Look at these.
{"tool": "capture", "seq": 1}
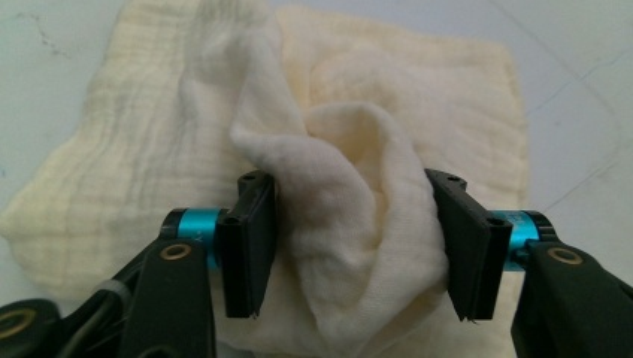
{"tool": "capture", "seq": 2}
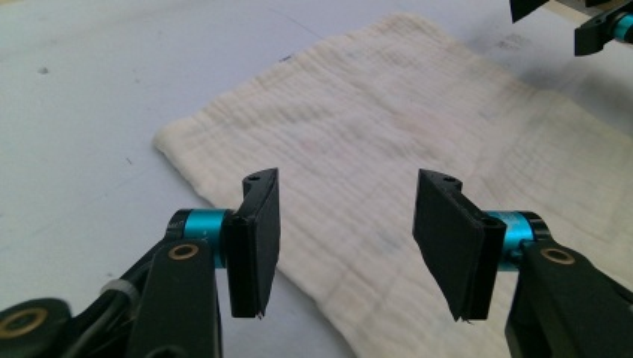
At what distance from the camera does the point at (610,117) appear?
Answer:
309 mm
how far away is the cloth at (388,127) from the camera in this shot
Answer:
242 mm
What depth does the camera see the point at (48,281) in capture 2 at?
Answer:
139 mm
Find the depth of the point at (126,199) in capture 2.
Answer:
168 mm
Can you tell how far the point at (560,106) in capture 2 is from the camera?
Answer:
307 mm
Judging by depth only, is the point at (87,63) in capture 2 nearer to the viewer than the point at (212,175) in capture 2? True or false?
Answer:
false
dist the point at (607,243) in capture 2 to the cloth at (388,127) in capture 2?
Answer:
161 mm
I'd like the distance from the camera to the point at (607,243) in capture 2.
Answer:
209 mm
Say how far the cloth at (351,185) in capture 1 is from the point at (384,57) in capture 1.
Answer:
71 mm
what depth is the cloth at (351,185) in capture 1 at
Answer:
86 mm
